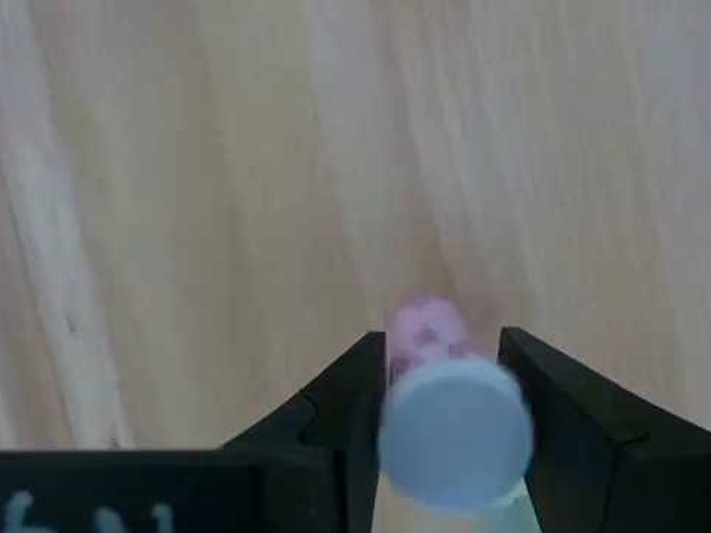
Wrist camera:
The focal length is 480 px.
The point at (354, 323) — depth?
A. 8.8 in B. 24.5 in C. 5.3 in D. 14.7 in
C.
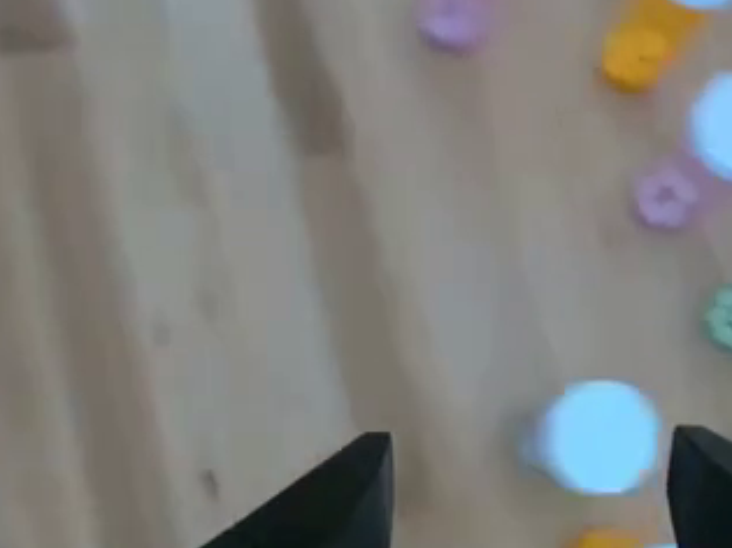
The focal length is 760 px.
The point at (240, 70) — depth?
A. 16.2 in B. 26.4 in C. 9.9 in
A.
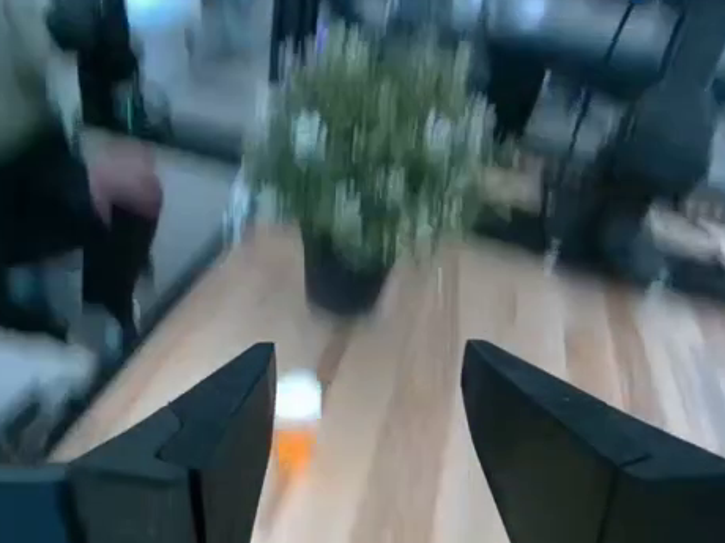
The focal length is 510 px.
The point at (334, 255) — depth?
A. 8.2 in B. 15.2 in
B.
